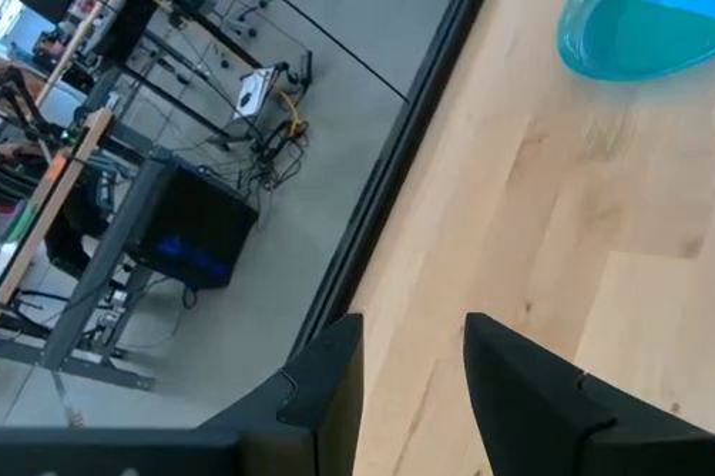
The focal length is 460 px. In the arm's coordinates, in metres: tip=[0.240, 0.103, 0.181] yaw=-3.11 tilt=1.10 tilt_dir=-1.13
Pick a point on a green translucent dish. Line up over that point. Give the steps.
Green translucent dish: pixel (628, 40)
Spot straight below the gripper: (625, 468)
Error right in the picture ≈ 0.090 m
Error up in the picture ≈ 0.282 m
Picture right, in the arm's axes = (cos(yaw), sin(yaw)) = (cos(-3.11), sin(-3.11)) = (-1.000, -0.032)
Picture up, in the arm's axes = (-sin(yaw), cos(yaw)) = (0.032, -1.000)
Move = error right · picture right + error up · picture up = 0.090 · (-1.000, -0.032) + 0.282 · (0.032, -1.000) = (-0.081, -0.285) m
New position = tip + move = (0.240, 0.103) + (-0.081, -0.285) = (0.159, -0.182) m
Length of the move = √((-0.081)² + (-0.285)²) = 0.296 m
Lined up already (within 0.02 m)? 0.296 ≥ 0.02, so no
